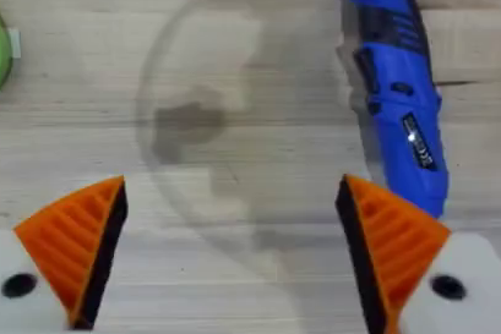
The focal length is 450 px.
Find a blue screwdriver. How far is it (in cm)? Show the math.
Location: (395, 100)
Edges: (368, 100), (433, 85)
Span in pixels = √((433 − 368)² + (100 − 85)²) = 67 px
Actual span ≈ 4.8 cm
Depth = focal length × actual span / span in pixels = 450 × 4.8 / 67 = 32.2 cm
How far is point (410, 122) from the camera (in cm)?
33.4
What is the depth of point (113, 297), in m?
0.41
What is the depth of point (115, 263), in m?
0.40
